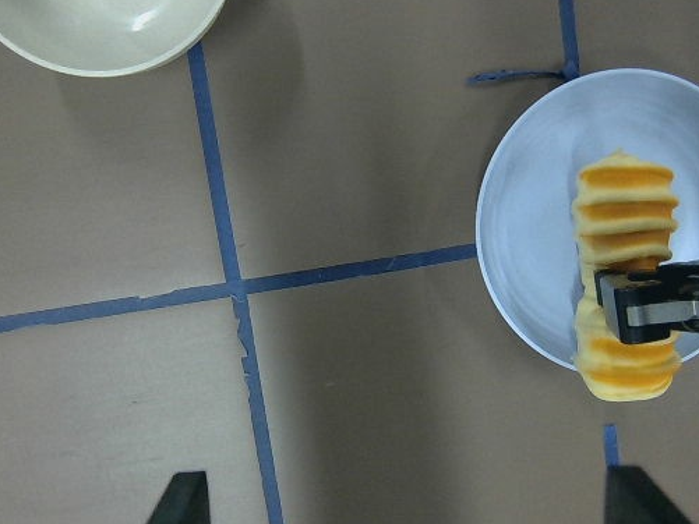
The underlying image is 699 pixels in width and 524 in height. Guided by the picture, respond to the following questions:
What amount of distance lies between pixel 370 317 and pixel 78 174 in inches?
8.72

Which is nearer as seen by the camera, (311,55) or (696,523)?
(311,55)

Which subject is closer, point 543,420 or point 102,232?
point 102,232

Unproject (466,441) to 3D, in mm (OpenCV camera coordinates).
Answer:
(86, 132, 476)

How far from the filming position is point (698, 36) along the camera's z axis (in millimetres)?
448

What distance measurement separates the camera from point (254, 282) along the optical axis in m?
0.451

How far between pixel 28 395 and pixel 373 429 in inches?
9.56

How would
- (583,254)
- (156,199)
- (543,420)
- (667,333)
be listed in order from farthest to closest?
(543,420), (156,199), (583,254), (667,333)

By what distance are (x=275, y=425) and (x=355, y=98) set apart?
0.238 m

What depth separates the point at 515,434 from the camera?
478 millimetres

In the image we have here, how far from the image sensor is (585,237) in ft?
1.338

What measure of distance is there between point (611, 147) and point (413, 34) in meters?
0.160

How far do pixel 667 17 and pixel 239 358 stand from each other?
384mm

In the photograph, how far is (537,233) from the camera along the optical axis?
45.6 centimetres

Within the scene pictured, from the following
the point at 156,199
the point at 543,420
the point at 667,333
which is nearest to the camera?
the point at 667,333

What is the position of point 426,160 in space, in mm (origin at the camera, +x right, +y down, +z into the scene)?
(53, -70, 447)

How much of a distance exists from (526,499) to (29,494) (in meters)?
0.360

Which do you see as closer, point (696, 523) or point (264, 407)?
point (264, 407)

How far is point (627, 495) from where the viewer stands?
0.134 metres

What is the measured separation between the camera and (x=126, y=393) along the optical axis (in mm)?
456

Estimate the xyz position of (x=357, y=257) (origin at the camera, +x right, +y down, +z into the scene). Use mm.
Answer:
(6, -3, 454)

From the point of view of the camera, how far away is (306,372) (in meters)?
0.462

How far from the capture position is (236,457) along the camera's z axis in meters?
0.468
